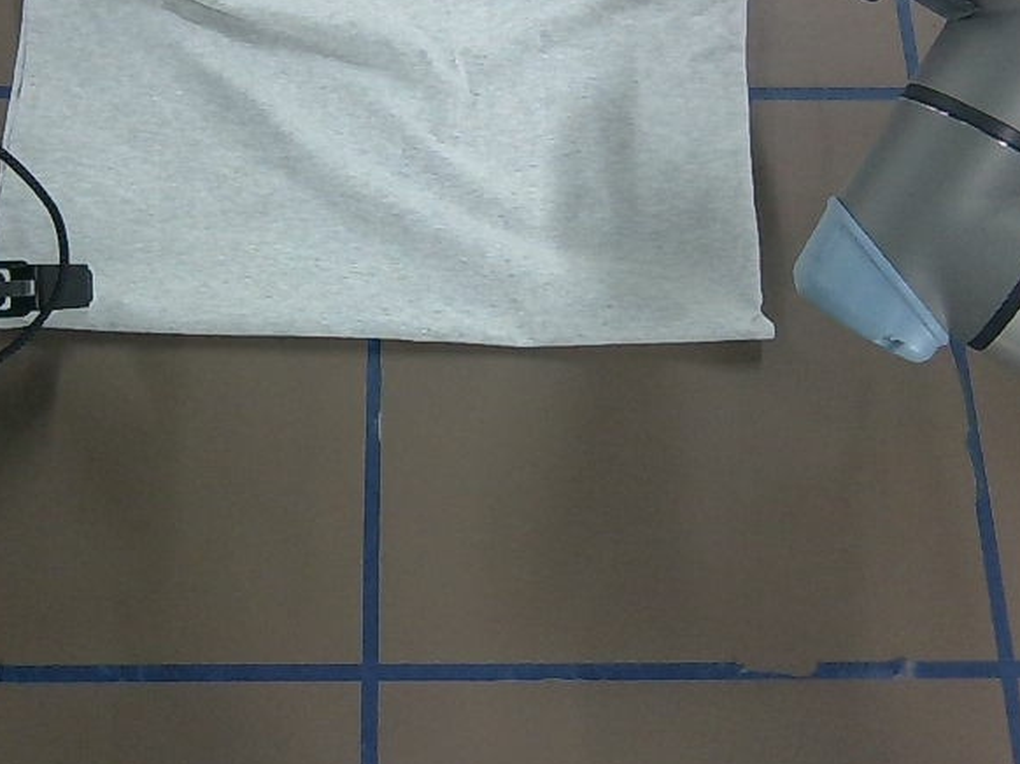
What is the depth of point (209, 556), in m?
0.783
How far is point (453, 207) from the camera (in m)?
0.849
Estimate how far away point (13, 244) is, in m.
0.836
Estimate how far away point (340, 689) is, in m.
0.755
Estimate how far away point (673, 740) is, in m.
0.745
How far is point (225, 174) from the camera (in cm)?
86.8
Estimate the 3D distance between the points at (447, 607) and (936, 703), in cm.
30.7
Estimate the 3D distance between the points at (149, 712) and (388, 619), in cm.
15.5
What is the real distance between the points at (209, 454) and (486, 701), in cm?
23.4
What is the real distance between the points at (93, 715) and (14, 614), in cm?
8.1
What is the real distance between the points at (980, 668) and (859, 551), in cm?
9.7
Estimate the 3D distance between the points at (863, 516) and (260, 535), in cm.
39.0
